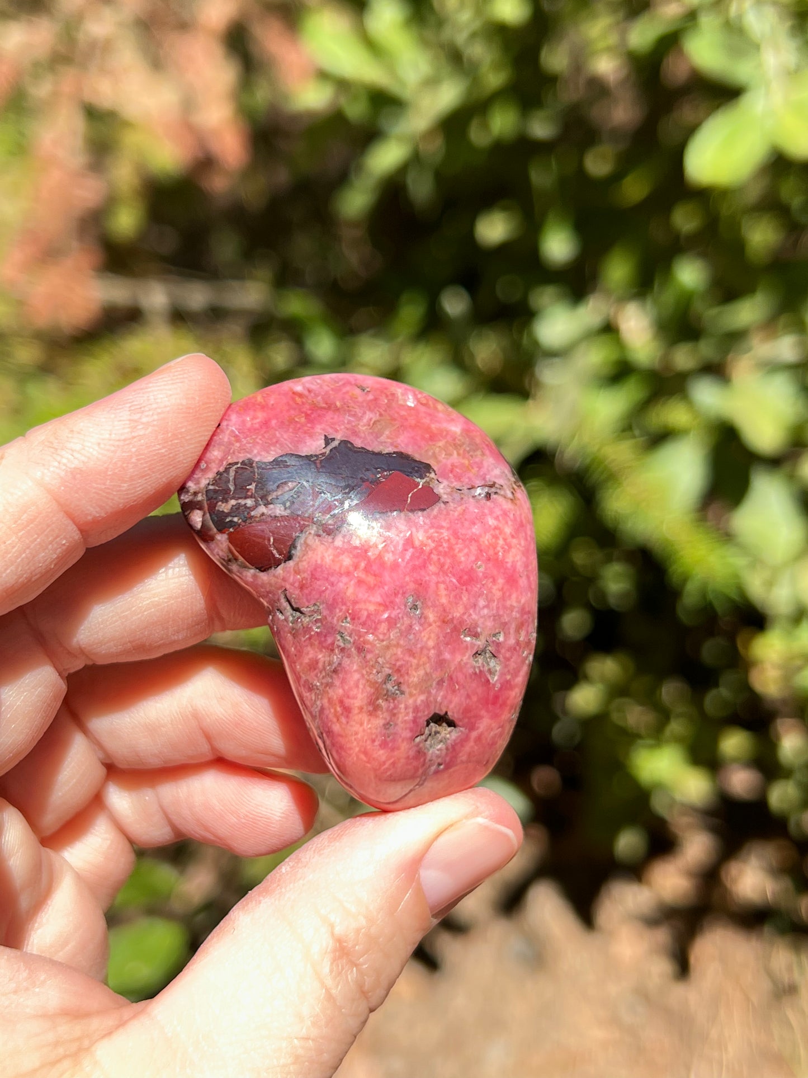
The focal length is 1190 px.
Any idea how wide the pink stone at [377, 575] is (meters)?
0.039 m
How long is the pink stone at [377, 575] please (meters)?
0.060 m
